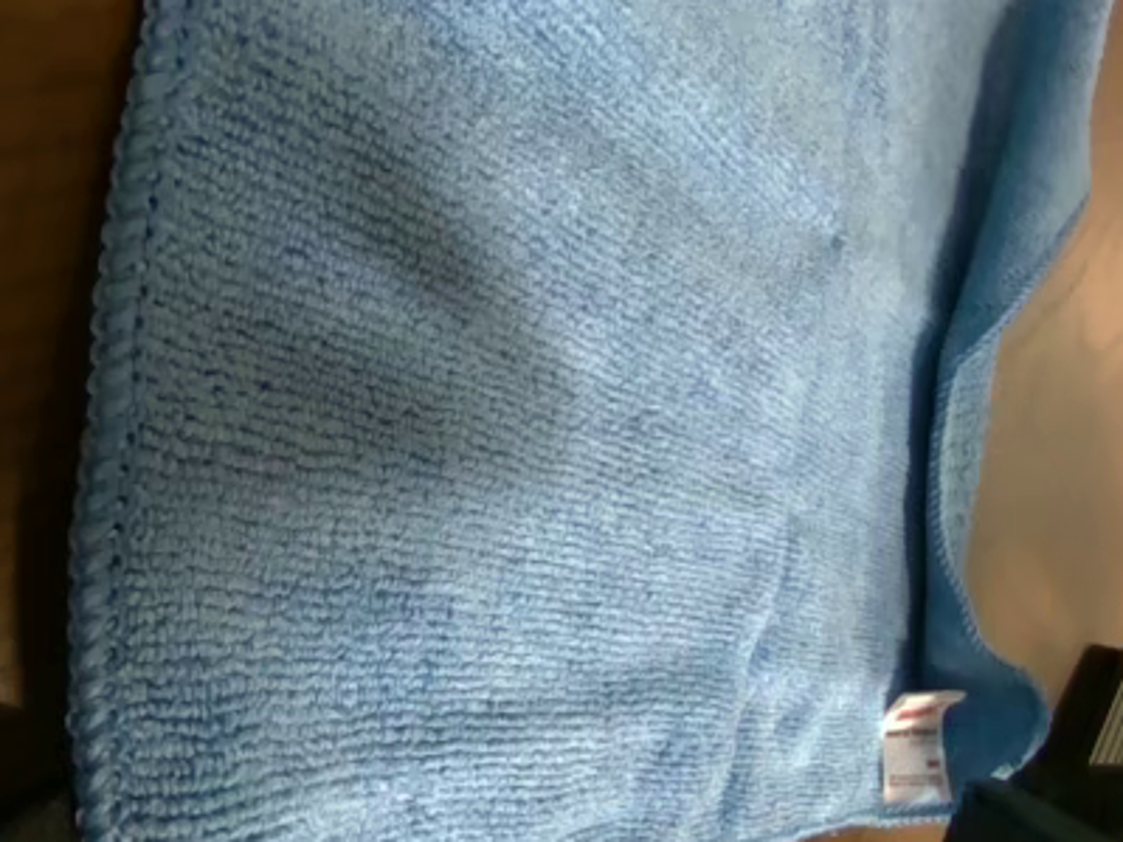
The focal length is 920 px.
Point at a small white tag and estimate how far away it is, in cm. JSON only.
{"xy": [916, 781], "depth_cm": 26.3}
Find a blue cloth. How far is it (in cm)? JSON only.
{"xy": [578, 257], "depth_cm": 14.4}
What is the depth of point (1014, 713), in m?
0.253
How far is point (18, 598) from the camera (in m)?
0.091
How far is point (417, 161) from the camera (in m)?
0.120
